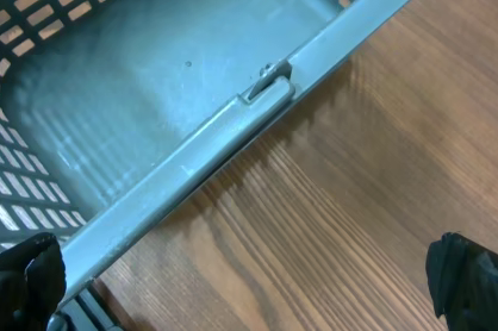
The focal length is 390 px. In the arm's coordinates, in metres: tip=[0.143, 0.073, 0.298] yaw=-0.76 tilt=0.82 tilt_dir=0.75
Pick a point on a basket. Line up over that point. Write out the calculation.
Basket: at (167, 81)
Where the gripper would land: (228, 263)
Error right in the picture ≈ -0.077 m
Error up in the picture ≈ 0.196 m
Picture right, in the arm's axes = (cos(yaw), sin(yaw)) = (cos(-0.76), sin(-0.76)) = (0.725, -0.689)
Picture up, in the arm's axes = (-sin(yaw), cos(yaw)) = (0.689, 0.725)
Move = error right × picture right + error up × picture up = -0.077 × (0.725, -0.689) + 0.196 × (0.689, 0.725) = (0.079, 0.195) m
Goal = tip + move = (0.143, 0.073) + (0.079, 0.195) = (0.222, 0.268) m
Distance to move = √(0.079² + 0.195²) = 0.210 m
Lined up already (within 0.02 m)? 0.210 ≥ 0.02, so no
